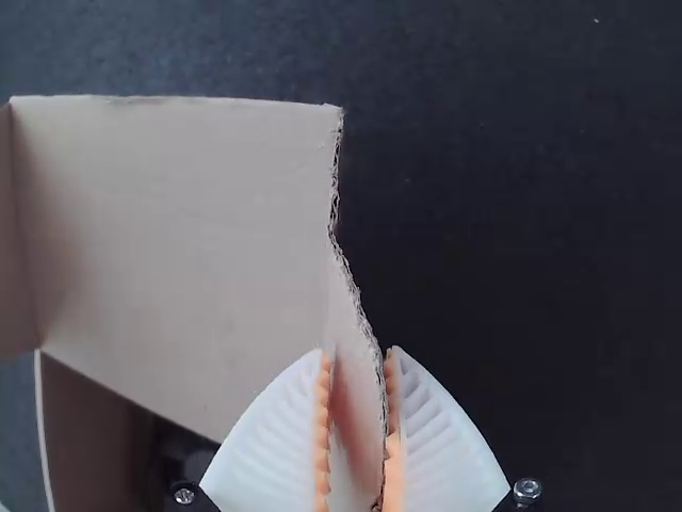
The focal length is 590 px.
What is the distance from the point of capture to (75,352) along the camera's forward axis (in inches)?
9.07

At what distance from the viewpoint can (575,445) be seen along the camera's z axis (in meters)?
0.242

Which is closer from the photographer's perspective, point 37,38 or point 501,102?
point 501,102

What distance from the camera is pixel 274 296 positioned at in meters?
0.172

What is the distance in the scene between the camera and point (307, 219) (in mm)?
157

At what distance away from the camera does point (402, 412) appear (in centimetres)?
12.4

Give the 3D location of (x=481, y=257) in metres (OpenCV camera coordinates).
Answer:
(0.059, -0.005, 0.257)

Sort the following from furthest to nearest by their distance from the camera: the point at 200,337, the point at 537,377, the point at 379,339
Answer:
the point at 379,339, the point at 537,377, the point at 200,337

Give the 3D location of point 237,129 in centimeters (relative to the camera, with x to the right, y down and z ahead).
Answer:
(-3.1, -3.9, 15.8)

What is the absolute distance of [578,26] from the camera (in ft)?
0.756

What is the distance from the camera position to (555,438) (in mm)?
246

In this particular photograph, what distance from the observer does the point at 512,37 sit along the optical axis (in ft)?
0.801

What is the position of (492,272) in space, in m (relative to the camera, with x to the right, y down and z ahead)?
(0.064, 0.002, 0.255)

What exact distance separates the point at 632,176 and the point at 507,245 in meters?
0.067

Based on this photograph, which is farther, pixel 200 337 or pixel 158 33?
pixel 158 33

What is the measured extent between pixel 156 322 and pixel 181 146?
0.067m

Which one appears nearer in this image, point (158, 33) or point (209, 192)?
point (209, 192)

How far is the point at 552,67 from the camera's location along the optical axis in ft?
0.780

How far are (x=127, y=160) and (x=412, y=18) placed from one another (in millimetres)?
158

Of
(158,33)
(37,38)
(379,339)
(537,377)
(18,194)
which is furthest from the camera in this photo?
(37,38)

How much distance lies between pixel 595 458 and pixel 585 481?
0.013 m

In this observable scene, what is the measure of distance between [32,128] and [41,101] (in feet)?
0.042

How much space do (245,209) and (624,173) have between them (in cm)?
16.4
